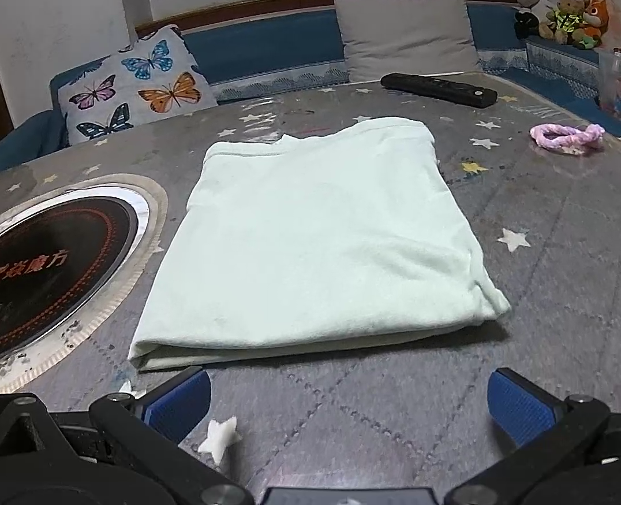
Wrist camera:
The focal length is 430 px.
* **camera proximity the surface at (163, 167) vs the surface at (458, 321):** The surface at (458, 321).
* **direct distance the surface at (327, 25)–the surface at (503, 228):** 1727 mm.
* **measured depth of the surface at (460, 142):** 376 mm.
* **the surface at (356, 151) z-depth:** 301 mm.
* **the surface at (327, 25) z distance from camera:** 1683 mm.
* **the surface at (171, 100) depth:** 1521 mm.
* **the surface at (503, 228) camera range:** 256 mm.
